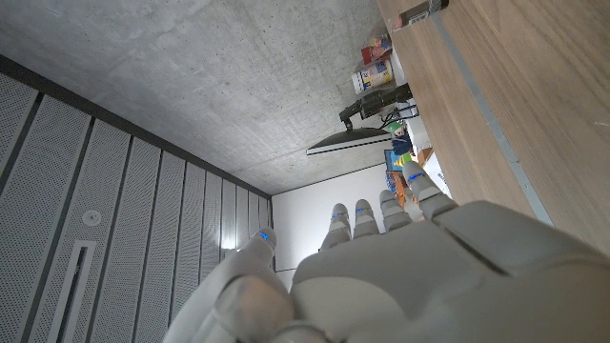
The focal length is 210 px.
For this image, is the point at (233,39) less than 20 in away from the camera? No.
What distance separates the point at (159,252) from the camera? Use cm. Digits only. 136.6
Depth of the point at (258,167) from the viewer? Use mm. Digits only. 2118
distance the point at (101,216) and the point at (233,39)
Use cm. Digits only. 110.2
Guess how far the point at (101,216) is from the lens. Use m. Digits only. 1.131
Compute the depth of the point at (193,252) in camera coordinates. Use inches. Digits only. 62.4
